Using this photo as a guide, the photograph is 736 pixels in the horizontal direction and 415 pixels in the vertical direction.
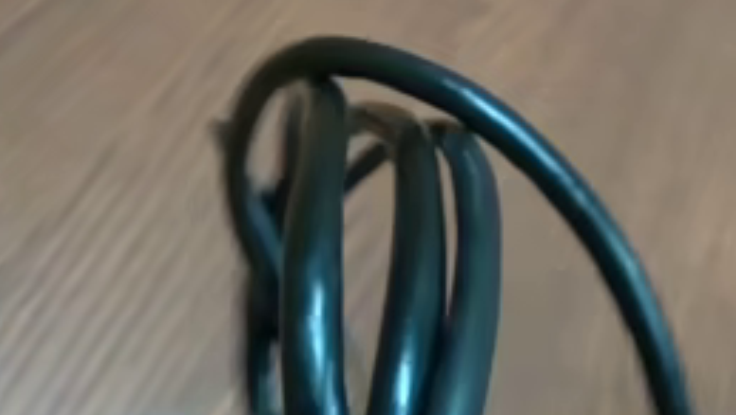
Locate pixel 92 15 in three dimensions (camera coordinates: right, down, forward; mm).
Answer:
(-155, -107, 529)

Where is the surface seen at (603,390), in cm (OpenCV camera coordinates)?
(12.0, 9.4, 46.6)

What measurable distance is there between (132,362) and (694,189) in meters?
0.36

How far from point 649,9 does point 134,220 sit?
0.41 metres

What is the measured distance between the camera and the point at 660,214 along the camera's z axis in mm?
551

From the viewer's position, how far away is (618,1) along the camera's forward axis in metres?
0.67

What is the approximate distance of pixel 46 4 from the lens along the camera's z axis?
1.721 feet

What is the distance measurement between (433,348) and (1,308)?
0.37 meters

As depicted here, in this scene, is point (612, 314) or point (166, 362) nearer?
point (166, 362)

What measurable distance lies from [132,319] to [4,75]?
15.9 centimetres

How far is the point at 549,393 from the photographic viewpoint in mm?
456

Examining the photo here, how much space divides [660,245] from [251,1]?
0.28 meters

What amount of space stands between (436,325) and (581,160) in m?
0.49

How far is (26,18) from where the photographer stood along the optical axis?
1.690 ft

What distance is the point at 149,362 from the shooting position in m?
0.41

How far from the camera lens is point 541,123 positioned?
57.2 cm

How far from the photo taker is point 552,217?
0.53 meters

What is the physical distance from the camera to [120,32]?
52.6 centimetres

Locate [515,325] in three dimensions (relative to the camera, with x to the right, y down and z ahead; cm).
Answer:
(7.6, 6.2, 47.6)
